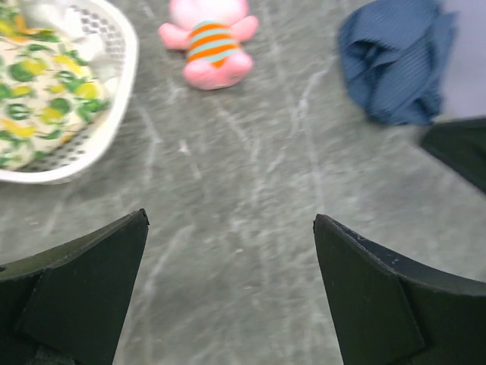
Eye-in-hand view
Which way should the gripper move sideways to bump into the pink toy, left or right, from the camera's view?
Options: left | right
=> left
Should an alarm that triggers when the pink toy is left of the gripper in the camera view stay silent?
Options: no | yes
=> no
